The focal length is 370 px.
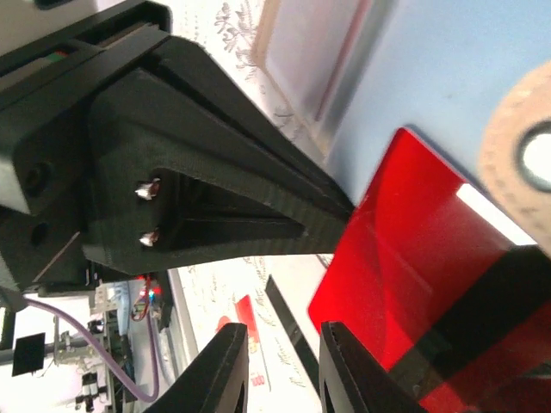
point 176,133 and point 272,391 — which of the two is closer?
point 176,133

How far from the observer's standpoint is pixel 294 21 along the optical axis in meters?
0.140

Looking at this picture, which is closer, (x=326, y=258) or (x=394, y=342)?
(x=394, y=342)

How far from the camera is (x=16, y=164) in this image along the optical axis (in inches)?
2.89

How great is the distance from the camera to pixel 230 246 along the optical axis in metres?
0.122

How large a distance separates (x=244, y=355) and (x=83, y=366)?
3531 mm

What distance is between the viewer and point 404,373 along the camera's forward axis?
0.326 ft

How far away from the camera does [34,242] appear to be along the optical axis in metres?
0.101

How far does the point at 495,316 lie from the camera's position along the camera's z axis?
74 millimetres

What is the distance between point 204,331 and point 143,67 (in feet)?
0.812

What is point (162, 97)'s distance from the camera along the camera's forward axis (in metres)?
0.095

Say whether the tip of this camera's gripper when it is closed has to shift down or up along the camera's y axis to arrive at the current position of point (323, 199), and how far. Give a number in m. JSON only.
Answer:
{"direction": "up", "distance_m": 0.037}

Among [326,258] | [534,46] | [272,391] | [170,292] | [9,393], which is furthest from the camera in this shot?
[9,393]

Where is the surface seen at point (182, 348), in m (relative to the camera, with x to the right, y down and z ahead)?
(-0.093, 0.143, 0.371)

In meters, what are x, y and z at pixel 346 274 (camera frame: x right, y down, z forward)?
(0.022, 0.021, 0.116)

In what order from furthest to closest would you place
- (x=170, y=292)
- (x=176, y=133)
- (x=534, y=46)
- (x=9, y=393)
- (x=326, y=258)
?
(x=9, y=393)
(x=170, y=292)
(x=326, y=258)
(x=176, y=133)
(x=534, y=46)

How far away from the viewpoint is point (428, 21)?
3.22 inches

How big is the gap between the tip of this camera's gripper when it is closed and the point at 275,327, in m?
0.093

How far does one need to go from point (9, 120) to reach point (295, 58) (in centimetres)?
9.8

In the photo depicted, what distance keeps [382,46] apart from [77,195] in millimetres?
95

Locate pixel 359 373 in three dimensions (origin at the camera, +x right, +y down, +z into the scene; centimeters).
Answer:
(1.5, 2.9, 6.3)

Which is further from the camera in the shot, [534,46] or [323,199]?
[323,199]

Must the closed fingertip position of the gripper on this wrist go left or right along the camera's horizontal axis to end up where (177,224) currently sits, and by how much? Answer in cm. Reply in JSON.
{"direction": "left", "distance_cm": 3.8}

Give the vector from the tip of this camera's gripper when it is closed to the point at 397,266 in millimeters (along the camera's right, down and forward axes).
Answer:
(29, -19, 2)

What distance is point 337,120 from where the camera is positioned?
115 mm

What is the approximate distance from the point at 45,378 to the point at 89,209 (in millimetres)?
3723

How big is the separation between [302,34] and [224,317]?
0.191 meters
